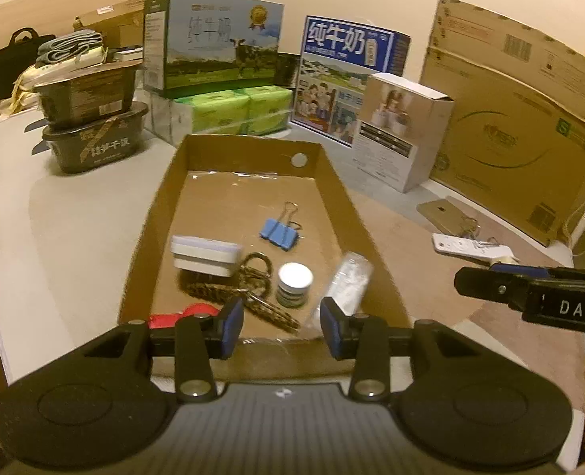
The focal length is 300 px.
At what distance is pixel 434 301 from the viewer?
1.045 ft

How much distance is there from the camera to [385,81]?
0.442 meters

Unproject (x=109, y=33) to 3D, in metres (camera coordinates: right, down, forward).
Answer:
(-0.753, -0.843, 0.837)

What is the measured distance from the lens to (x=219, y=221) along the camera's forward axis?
36.3cm

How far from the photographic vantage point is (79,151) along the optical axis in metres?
0.386

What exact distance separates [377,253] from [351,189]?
236mm

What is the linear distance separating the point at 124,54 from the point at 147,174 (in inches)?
35.06

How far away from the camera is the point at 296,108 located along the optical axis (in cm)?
68.0

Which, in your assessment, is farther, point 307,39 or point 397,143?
point 307,39

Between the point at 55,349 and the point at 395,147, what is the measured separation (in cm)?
55.3

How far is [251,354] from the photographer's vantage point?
0.614 feet

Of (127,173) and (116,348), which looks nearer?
(116,348)

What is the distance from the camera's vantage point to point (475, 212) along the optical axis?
20.03 inches

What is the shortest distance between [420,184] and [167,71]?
0.521 meters

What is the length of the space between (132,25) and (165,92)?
856 mm

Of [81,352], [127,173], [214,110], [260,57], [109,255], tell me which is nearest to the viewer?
[81,352]

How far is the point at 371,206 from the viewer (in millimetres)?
456

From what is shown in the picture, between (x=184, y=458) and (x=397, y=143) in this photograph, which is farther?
(x=397, y=143)

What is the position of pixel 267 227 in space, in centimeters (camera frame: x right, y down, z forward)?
(-3.0, -1.2, 35.3)

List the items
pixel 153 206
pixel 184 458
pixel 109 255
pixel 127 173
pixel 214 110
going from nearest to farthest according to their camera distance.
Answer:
pixel 184 458, pixel 153 206, pixel 109 255, pixel 127 173, pixel 214 110

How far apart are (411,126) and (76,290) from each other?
20.59 inches

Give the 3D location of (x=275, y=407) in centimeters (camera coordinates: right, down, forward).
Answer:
(-0.3, 3.6, 5.5)

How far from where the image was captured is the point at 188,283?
0.282m
